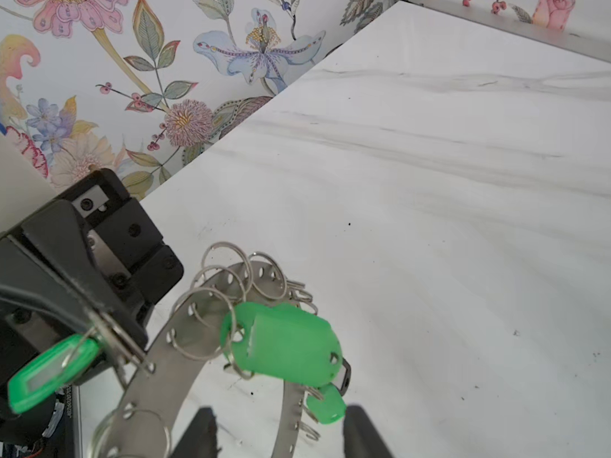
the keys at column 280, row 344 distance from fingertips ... 3.1 cm.
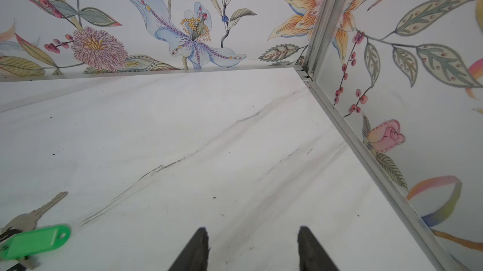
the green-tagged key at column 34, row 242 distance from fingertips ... 23.0 cm.
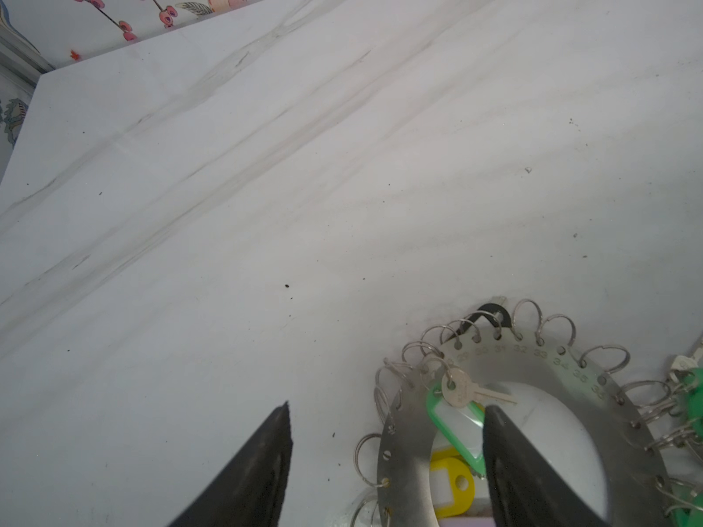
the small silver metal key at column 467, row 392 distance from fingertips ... 9.0 cm.
